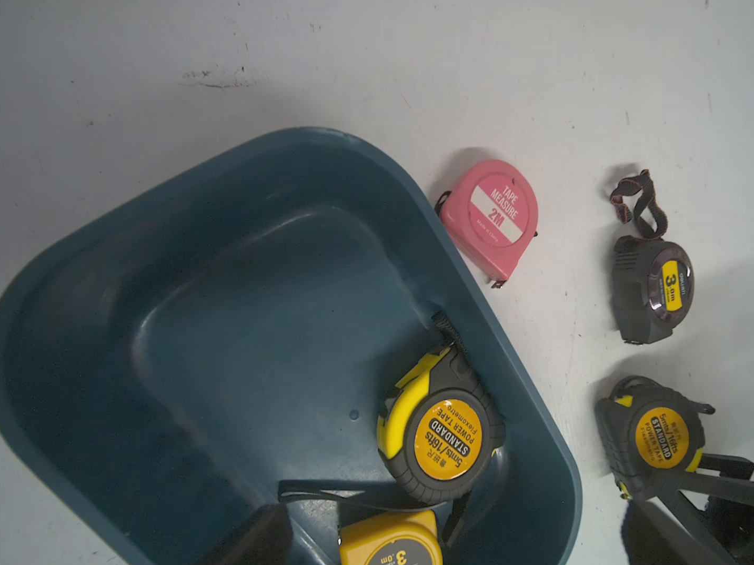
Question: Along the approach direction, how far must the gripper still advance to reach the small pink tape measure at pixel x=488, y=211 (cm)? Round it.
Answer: about 17 centimeters

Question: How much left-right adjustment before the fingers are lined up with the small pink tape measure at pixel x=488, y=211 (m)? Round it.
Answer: right: 0.04 meters

